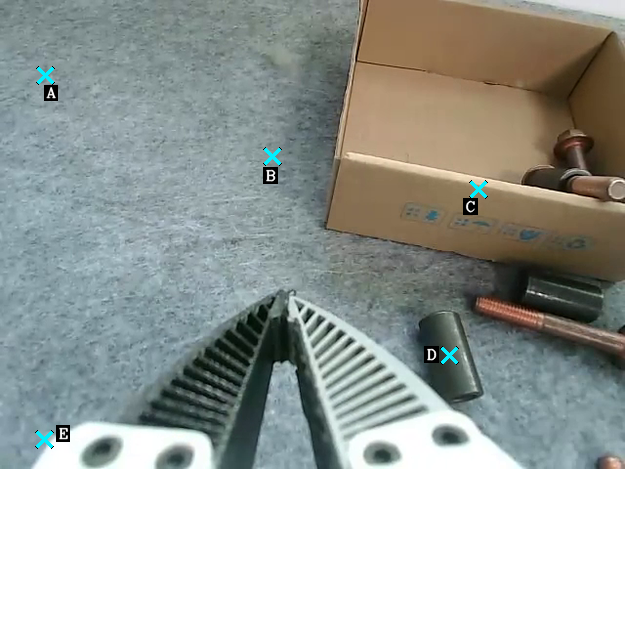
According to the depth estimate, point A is 27.5cm from the camera.
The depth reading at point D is 17.6cm.
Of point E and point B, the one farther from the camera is point B.
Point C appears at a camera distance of 17.9cm.
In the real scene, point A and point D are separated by 28.4cm, point to point.
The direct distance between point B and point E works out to 16.7cm.
